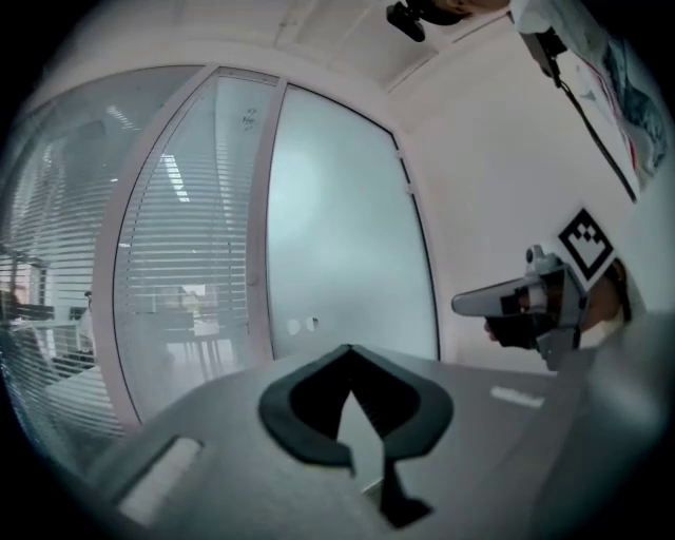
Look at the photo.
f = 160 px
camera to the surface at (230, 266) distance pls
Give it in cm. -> 34.6 centimeters
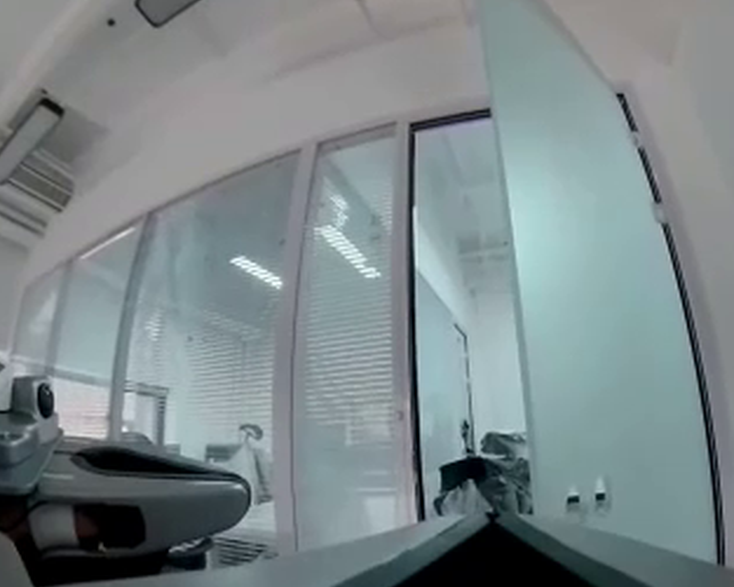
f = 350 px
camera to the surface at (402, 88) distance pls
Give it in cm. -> 148.7 centimeters
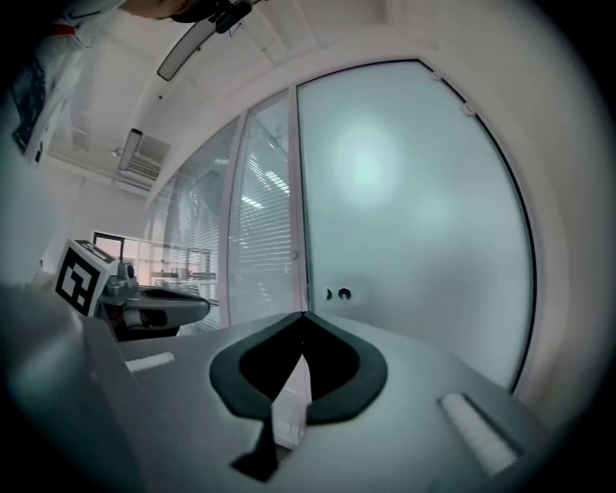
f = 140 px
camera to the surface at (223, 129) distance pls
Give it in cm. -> 93.9 centimeters
